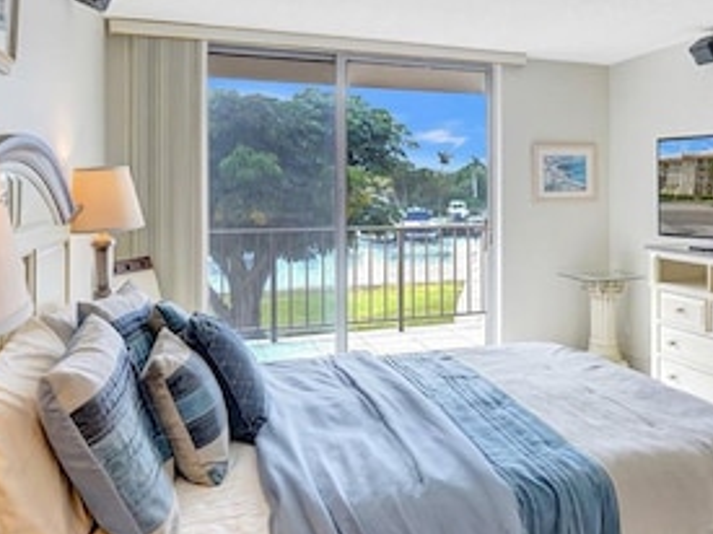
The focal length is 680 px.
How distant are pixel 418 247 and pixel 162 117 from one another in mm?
1965

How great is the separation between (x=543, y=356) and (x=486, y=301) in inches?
93.0

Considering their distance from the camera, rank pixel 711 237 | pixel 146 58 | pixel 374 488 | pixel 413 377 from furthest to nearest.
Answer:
pixel 146 58 > pixel 711 237 > pixel 413 377 > pixel 374 488

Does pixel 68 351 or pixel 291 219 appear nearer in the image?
pixel 68 351

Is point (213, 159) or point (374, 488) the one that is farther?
point (213, 159)

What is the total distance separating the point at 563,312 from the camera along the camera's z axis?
5.13 metres

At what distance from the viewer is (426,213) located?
5059 mm

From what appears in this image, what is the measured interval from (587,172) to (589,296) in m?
0.97

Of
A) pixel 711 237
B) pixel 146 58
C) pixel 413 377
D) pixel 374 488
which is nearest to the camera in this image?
pixel 374 488

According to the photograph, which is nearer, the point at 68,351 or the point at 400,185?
the point at 68,351

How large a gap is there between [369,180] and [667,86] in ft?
7.25

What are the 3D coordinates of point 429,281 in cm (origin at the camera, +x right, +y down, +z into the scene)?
(60, 10, 533)

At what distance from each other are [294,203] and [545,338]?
6.90 feet

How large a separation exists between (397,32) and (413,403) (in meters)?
2.76

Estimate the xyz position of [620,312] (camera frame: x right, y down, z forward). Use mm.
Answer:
(2031, 351, 4964)

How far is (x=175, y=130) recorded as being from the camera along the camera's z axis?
14.5 feet

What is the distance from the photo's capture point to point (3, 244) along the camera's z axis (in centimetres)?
88

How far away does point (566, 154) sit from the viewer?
5.00 meters

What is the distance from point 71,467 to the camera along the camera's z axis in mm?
1561

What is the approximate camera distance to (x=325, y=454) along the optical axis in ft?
6.54

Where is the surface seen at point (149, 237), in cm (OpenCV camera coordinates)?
(-118, -21, 447)

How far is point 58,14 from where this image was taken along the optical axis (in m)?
2.97

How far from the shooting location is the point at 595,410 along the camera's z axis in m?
2.17
